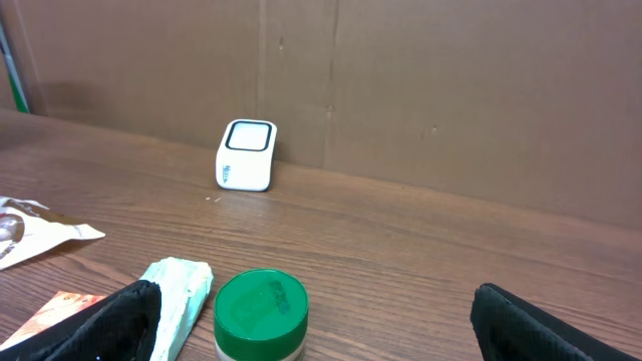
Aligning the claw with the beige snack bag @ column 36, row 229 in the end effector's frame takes 0.317 m left and 0.129 m down.
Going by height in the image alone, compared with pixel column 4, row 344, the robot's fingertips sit higher.
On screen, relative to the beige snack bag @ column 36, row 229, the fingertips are lower.
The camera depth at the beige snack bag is 0.360 m.
